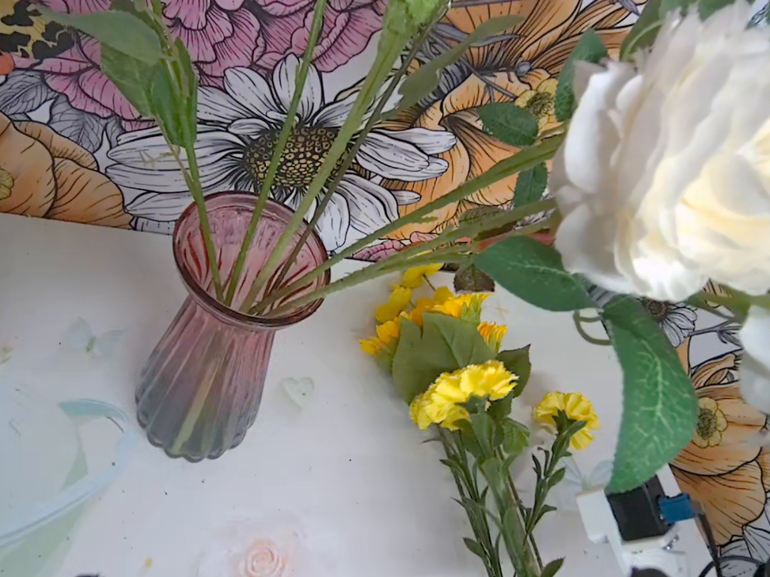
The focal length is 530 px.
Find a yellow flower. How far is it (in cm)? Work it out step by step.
Pixel: (570, 405)
Endpoints: (544, 397), (595, 434)
Size in the image = √((595 - 544)² + (434 - 397)²) = 63 px
Actual size ≈ 7.3 cm
Depth = focal length × actual size / size in the image = 530 × 7.3 / 63 = 61.4 cm
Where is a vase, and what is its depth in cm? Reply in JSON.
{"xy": [206, 366], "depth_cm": 36.3}
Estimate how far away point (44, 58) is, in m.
0.408
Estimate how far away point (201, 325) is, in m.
0.344
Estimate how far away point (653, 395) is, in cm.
14.0
